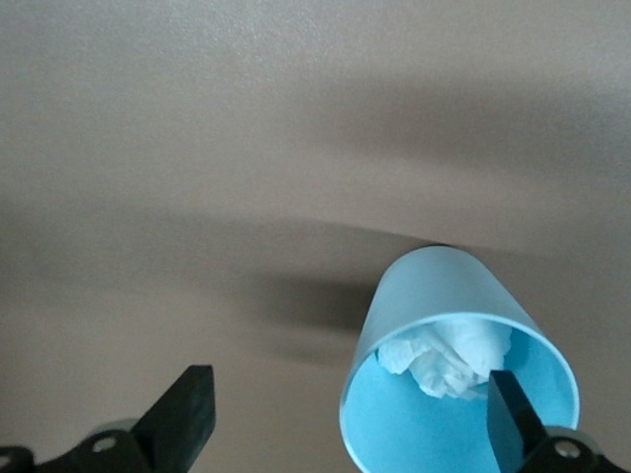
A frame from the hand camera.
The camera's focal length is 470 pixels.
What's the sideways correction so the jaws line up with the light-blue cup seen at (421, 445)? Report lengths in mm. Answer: 26mm right
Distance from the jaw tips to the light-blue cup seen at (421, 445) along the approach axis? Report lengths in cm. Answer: about 1.3cm
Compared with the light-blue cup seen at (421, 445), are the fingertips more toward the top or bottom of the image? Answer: top
